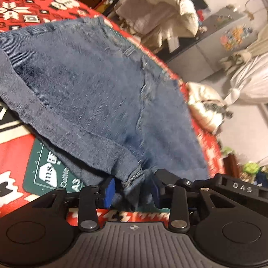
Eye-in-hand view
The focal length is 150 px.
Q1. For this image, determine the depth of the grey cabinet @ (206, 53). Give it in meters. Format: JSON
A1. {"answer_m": 1.460}

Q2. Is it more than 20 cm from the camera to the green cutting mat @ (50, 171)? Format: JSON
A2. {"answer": false}

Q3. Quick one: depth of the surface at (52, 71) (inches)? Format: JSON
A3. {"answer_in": 6.3}

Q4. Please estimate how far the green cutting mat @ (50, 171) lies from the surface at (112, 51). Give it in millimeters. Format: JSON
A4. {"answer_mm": 253}

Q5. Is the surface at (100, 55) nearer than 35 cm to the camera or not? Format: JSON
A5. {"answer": true}

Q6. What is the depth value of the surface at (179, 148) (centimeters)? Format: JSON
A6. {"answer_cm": 29.8}

